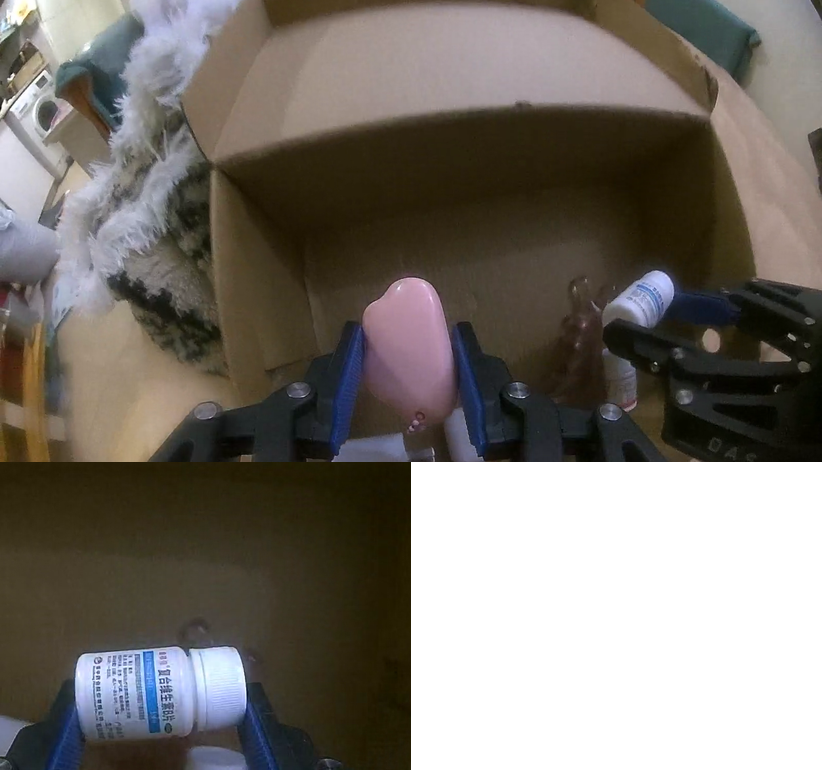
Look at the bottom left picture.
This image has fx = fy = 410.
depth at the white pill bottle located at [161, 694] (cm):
10
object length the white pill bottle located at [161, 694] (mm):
45
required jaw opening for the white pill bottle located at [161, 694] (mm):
25
